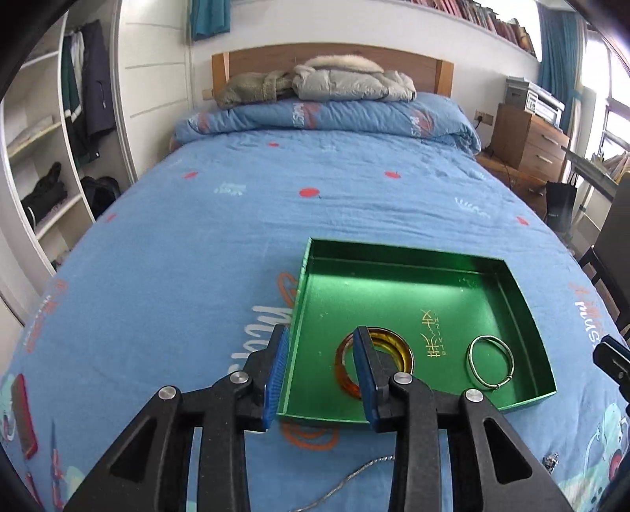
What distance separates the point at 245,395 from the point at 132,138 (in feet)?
4.643

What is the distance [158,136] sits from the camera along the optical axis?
3.423 feet

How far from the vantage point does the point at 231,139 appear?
2.849ft

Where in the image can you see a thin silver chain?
(364, 466)

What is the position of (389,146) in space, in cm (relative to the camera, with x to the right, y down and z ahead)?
(26.2, -46.6, 81.7)

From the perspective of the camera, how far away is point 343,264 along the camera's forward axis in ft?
1.063

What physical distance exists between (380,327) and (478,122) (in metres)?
1.871

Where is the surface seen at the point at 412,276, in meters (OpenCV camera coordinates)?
(0.124, 0.011, 0.314)

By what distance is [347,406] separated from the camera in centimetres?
19.4

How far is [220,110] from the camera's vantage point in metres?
0.909

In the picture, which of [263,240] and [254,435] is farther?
[263,240]

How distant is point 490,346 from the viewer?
23.1 centimetres

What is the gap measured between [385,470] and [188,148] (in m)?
1.173

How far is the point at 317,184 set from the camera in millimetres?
518

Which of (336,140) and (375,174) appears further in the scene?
(336,140)

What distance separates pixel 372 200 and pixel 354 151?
344 mm

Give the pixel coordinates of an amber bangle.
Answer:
[343,366]

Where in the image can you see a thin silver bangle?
(473,360)

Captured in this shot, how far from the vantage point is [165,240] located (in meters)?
0.373

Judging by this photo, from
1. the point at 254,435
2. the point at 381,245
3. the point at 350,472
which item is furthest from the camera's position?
the point at 381,245

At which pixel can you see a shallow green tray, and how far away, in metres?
(394,292), 0.294 metres
